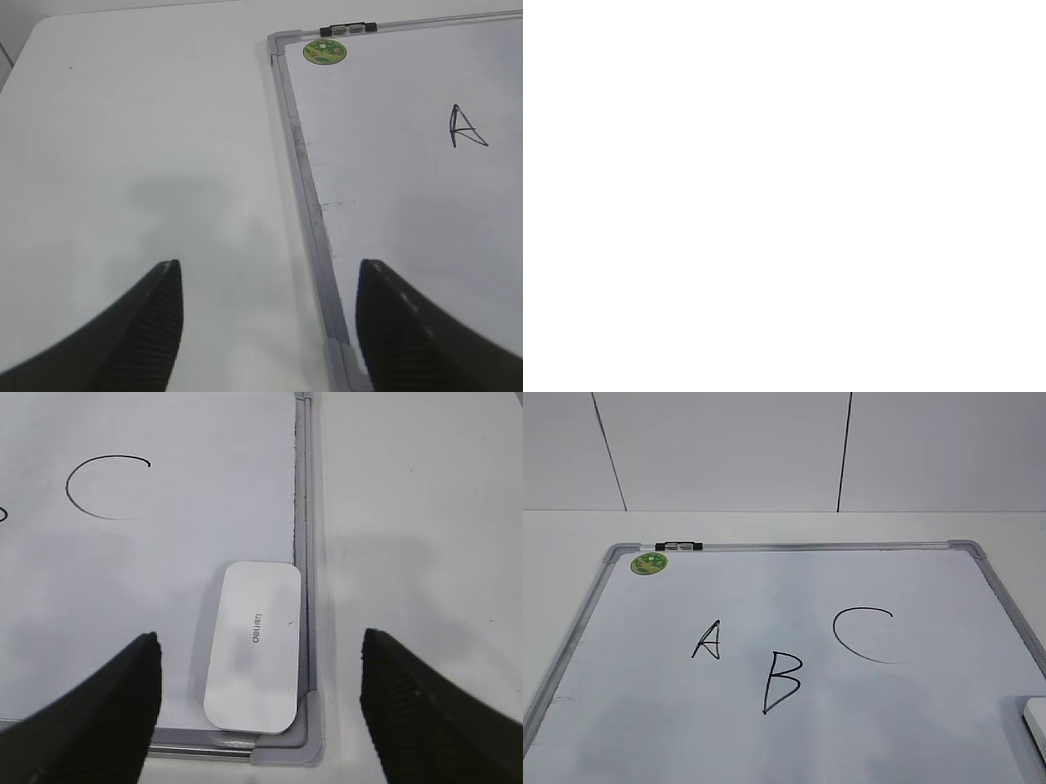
From the end effector fingertips to the white eraser near (254, 645) it is 0.161 metres.
